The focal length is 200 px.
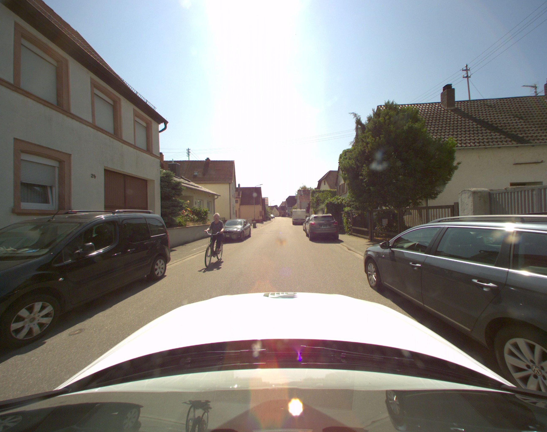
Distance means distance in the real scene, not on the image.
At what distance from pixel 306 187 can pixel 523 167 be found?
63.9 meters

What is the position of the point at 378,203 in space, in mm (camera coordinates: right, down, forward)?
(5427, -612, 10983)

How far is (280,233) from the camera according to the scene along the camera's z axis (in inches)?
736

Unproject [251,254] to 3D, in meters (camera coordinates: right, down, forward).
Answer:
(-1.10, 1.63, 8.54)

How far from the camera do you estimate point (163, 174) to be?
10.7 metres

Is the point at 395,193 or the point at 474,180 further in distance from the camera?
the point at 474,180

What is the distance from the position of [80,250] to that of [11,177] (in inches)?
125

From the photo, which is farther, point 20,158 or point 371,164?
point 371,164

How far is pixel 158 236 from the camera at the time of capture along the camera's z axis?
18.1 feet

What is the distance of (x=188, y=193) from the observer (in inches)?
725

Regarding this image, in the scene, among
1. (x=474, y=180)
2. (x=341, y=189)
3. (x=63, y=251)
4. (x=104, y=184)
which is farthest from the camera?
(x=341, y=189)

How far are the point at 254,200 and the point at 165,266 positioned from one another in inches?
1476

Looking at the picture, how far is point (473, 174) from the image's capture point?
33.7 feet

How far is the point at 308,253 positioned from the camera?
8.39 meters

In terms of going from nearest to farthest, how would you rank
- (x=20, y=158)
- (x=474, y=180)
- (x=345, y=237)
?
(x=20, y=158)
(x=474, y=180)
(x=345, y=237)

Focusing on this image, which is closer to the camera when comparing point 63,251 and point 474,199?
point 63,251

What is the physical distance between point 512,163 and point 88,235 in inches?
686

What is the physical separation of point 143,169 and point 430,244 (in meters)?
10.4

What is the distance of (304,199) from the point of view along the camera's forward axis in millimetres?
66039

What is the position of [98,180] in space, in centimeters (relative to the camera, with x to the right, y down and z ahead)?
(-592, -111, 677)

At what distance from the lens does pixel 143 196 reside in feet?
31.3

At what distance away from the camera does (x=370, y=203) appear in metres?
10.2

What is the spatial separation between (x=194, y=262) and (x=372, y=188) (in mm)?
8191
